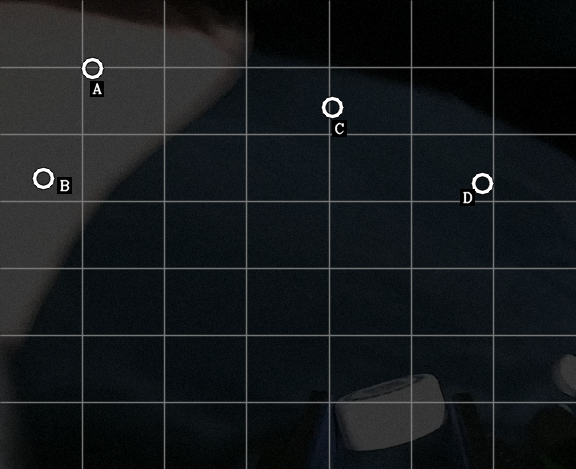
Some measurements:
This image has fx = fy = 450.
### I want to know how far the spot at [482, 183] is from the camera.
37.8 centimetres

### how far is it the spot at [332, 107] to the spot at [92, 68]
21.1 centimetres

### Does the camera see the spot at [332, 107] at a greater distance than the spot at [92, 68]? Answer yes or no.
yes

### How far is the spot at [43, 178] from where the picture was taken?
25.8 centimetres

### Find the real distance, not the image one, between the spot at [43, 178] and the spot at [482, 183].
35.5 centimetres

